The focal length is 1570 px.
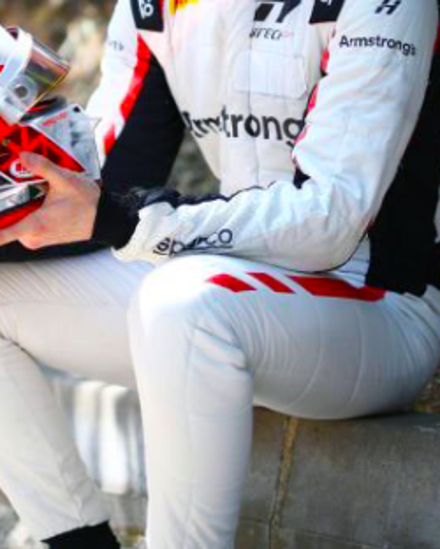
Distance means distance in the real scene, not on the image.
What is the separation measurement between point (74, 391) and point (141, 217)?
124cm

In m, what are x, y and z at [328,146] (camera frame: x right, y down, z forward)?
(0.20, -0.24, 2.93)

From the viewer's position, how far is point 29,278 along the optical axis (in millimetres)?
3353

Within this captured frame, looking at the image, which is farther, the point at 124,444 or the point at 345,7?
the point at 124,444

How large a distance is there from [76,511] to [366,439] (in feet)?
2.19

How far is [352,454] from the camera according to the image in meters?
3.28

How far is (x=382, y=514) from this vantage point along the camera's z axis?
3206 mm

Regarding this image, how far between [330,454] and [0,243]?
0.86 metres

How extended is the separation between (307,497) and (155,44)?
1.06 m

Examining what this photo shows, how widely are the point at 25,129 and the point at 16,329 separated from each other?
1.98 feet

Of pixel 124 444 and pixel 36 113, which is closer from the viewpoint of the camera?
pixel 36 113

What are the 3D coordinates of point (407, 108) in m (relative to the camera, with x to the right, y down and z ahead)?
(0.35, -0.31, 2.97)

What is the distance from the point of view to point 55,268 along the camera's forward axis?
335 cm

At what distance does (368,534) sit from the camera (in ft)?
10.6

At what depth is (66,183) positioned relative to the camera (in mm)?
2881

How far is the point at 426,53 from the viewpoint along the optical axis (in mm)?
3011

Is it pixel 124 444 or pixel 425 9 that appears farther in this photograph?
pixel 124 444

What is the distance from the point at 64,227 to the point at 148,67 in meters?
0.78

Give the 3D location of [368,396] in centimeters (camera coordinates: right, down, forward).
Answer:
(30, 25, 319)

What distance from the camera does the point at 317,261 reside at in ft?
9.71

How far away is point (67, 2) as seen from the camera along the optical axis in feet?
23.4
